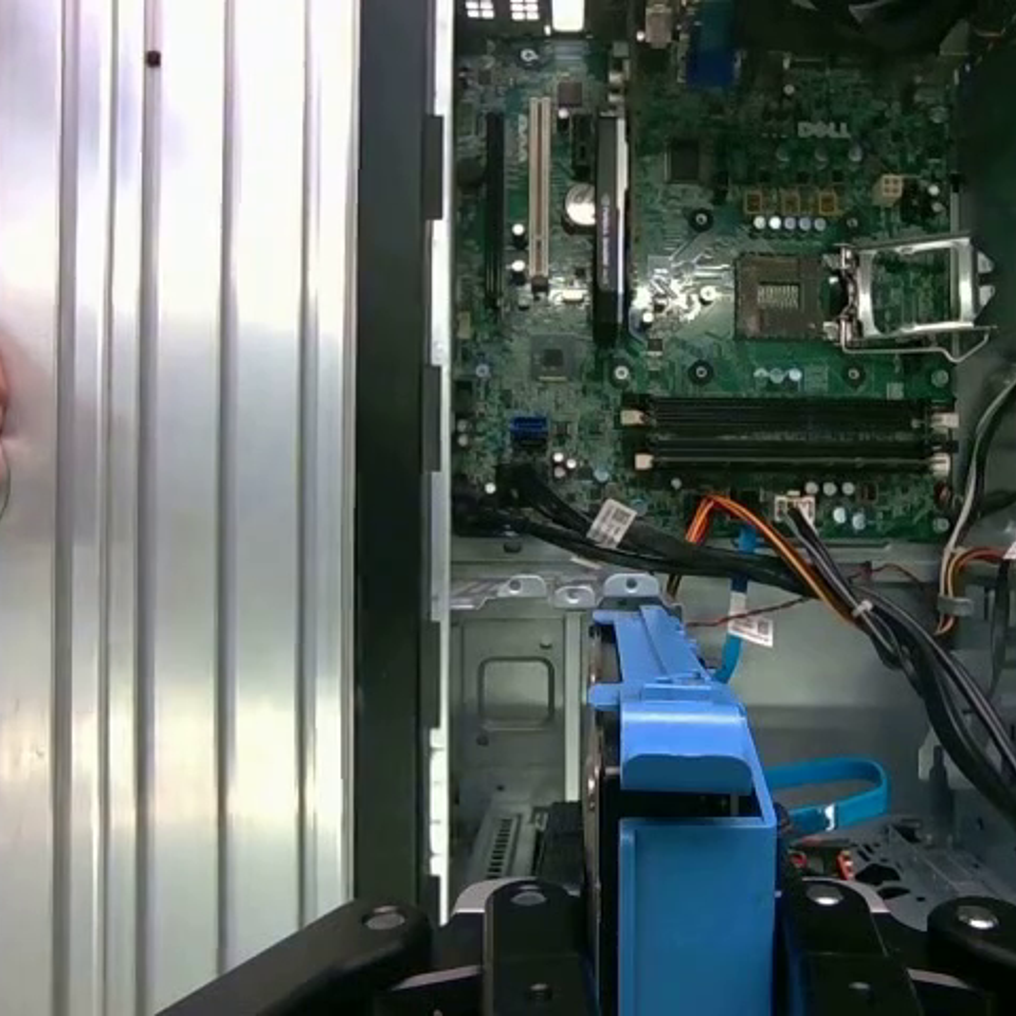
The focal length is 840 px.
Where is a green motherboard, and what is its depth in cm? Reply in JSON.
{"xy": [760, 278], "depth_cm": 40.6}
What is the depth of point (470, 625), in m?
0.414
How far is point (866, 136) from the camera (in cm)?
41.1
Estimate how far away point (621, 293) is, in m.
0.337
